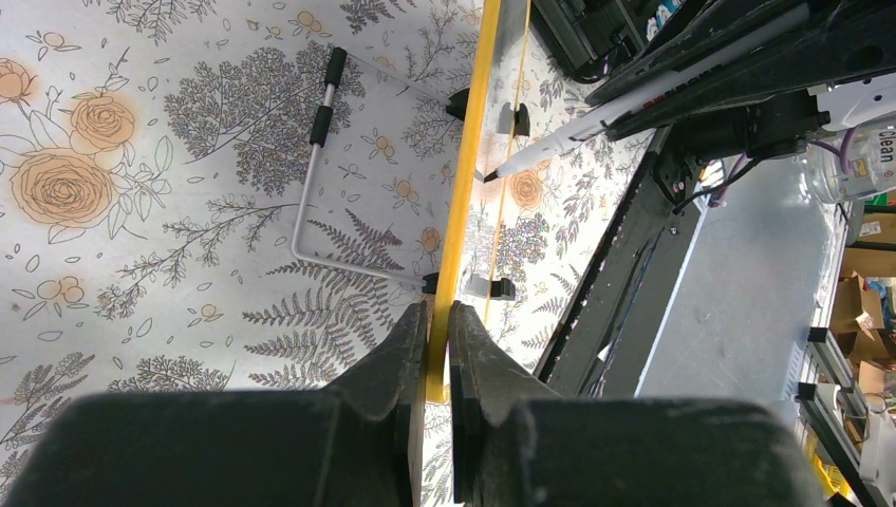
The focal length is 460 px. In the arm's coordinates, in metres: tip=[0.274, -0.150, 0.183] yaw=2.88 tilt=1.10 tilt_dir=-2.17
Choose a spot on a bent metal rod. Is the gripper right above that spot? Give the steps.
Bent metal rod: at (306, 192)
Going straight down, the gripper lands at: (297, 315)
Error right in the image ≈ 0.001 m
Error up in the image ≈ 0.080 m
Image right, in the arm's axes = (cos(yaw), sin(yaw)) = (cos(2.88), sin(2.88)) = (-0.966, 0.259)
Image up, in the arm's axes = (-sin(yaw), cos(yaw)) = (-0.259, -0.966)
Move = error right * image right + error up * image up = 0.001 * (-0.966, 0.259) + 0.080 * (-0.259, -0.966) = (-0.022, -0.077) m
Target = tip + move = (0.274, -0.150) + (-0.022, -0.077) = (0.252, -0.227) m
Length of the move = sqrt((-0.022)^2 + (-0.077)^2) = 0.080 m
Lined up (within 0.02 m)? 0.080 >= 0.02, so no
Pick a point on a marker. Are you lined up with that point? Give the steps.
Marker: at (592, 118)
Going straight down, the gripper lands at: (297, 315)
Error right in the image ≈ 0.058 m
Error up in the image ≈ 0.077 m
Image right, in the arm's axes = (cos(yaw), sin(yaw)) = (cos(2.88), sin(2.88)) = (-0.966, 0.259)
Image up, in the arm's axes = (-sin(yaw), cos(yaw)) = (-0.259, -0.966)
Move = error right * image right + error up * image up = 0.058 * (-0.966, 0.259) + 0.077 * (-0.259, -0.966) = (-0.076, -0.059) m
Target = tip + move = (0.274, -0.150) + (-0.076, -0.059) = (0.198, -0.209) m
Length of the move = sqrt((-0.076)^2 + (-0.059)^2) = 0.096 m
Lined up (within 0.02 m)? 0.096 >= 0.02, so no
